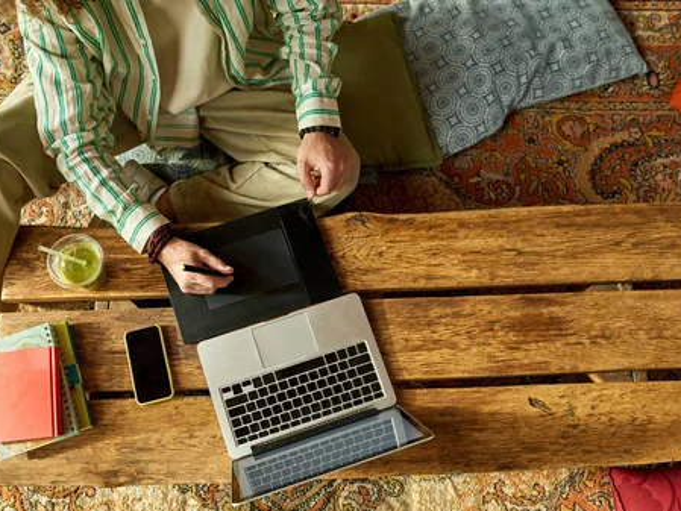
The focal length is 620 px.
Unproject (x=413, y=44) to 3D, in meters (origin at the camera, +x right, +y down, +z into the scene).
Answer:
(0.19, -0.54, 1.62)

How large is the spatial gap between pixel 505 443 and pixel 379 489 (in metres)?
0.46

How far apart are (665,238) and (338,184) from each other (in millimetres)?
587

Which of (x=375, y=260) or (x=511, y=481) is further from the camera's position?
(x=511, y=481)

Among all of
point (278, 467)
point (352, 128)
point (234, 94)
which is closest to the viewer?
point (278, 467)

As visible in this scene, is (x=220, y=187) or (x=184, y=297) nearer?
(x=184, y=297)

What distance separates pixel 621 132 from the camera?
1.65m

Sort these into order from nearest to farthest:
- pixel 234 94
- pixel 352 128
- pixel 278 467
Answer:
pixel 278 467 → pixel 234 94 → pixel 352 128

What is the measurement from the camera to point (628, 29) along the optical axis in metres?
1.74

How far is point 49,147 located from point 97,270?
222mm

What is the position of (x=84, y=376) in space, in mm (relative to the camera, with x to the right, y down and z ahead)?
(-435, 206, 1034)

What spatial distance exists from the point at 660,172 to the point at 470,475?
0.90 meters

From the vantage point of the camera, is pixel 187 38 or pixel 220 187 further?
pixel 220 187

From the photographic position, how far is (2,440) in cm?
97

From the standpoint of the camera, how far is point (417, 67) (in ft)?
5.24

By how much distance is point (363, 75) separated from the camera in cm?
151

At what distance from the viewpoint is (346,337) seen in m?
1.06

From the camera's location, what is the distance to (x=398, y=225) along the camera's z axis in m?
1.13

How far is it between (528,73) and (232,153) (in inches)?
31.3

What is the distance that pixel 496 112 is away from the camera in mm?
1584

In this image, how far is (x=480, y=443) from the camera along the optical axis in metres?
1.04

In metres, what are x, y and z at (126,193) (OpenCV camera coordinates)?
(-0.36, -0.11, 1.04)

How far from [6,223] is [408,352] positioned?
2.41 ft
